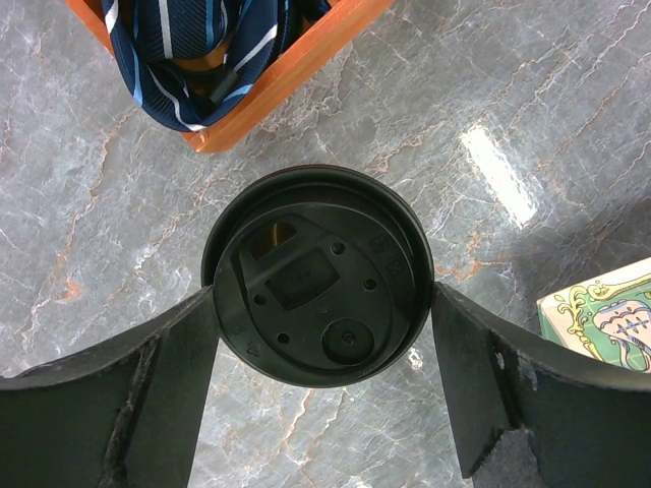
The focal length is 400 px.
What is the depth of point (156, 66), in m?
0.177
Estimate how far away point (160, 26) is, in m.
0.159
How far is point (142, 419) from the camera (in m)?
0.086
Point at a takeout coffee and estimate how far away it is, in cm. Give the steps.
Location: (316, 268)
Edge pixels: (284, 171), (355, 381)
Size in the image = √((355 − 284)² + (381 − 171)²) = 222 px
Actual size ≈ 8.3 cm
Distance from the camera = focal length × actual size / size in the image = 400 × 8.3 / 222 = 15.0 cm
